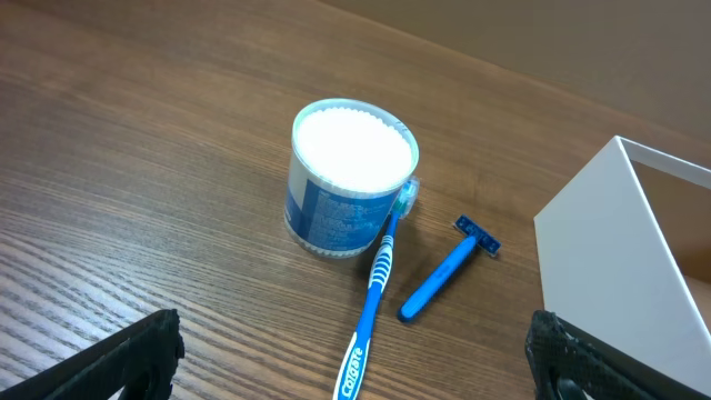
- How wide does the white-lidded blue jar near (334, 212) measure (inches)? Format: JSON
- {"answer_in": 3}
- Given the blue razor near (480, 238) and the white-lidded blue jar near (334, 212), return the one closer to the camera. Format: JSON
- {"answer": "white-lidded blue jar"}
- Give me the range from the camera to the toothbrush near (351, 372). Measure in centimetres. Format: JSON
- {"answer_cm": 21}
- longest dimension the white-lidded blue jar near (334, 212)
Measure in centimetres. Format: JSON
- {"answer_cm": 11}
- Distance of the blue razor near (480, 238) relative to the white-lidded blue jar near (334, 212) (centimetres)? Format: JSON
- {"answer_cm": 14}
